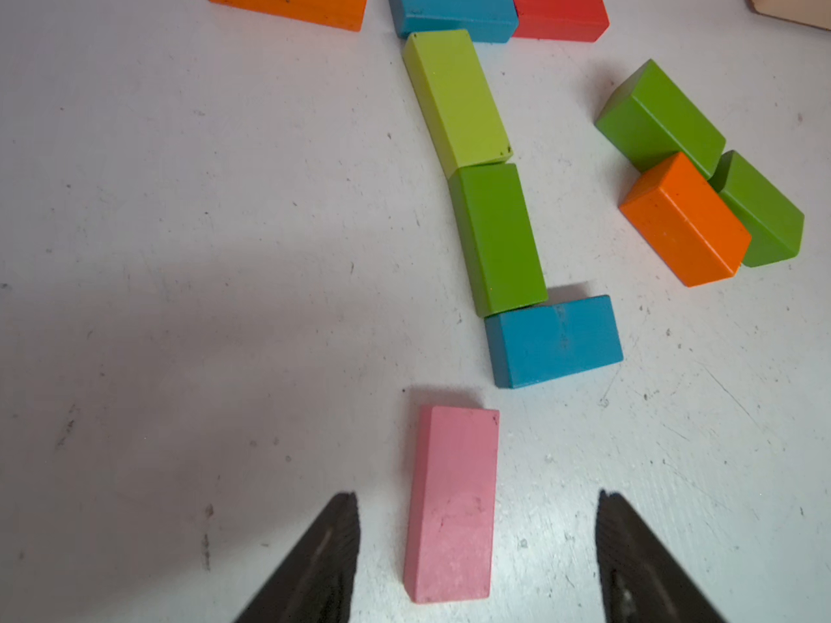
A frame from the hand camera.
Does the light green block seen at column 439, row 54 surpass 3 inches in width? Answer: No
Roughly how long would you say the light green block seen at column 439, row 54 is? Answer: Approx. 2.4 inches
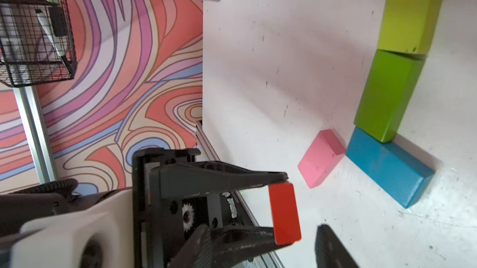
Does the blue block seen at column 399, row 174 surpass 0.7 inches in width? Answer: Yes
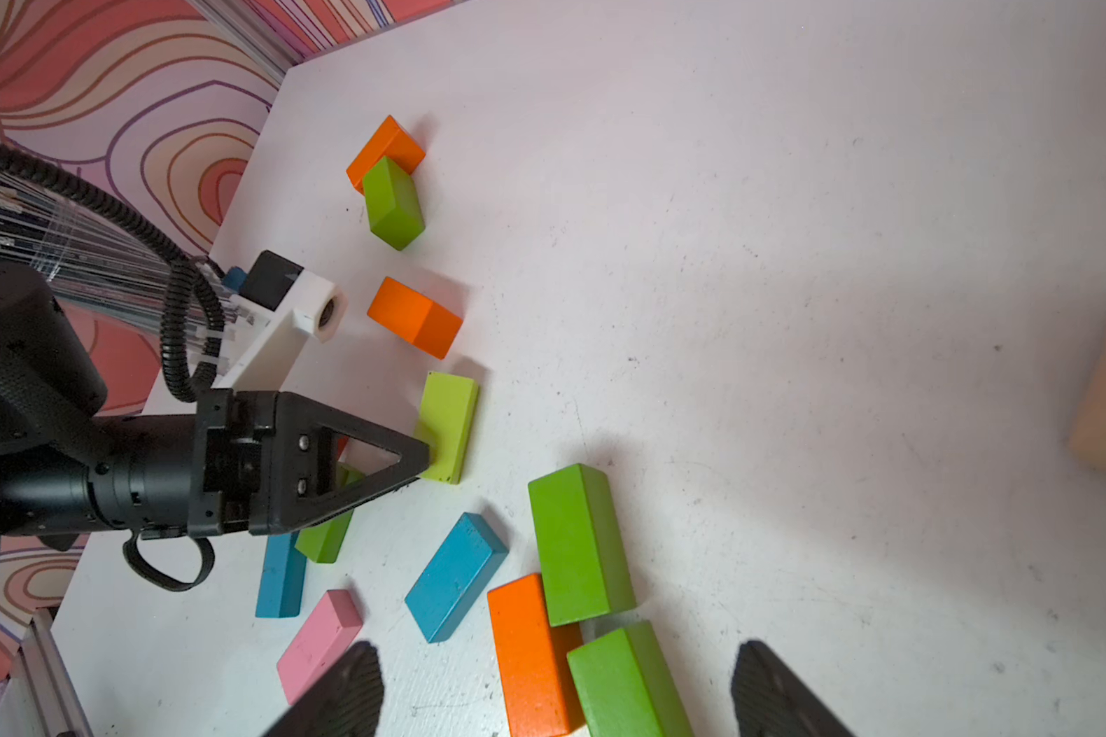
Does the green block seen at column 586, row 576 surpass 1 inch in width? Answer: Yes
